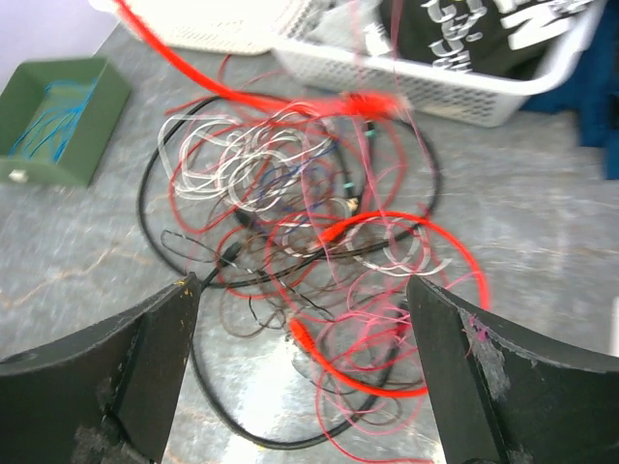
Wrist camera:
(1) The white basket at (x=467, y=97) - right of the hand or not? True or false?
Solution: true
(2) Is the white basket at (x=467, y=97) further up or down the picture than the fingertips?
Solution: up
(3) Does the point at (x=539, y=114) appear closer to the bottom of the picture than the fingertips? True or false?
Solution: false
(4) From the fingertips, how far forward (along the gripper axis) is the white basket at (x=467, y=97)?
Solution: 271 millimetres
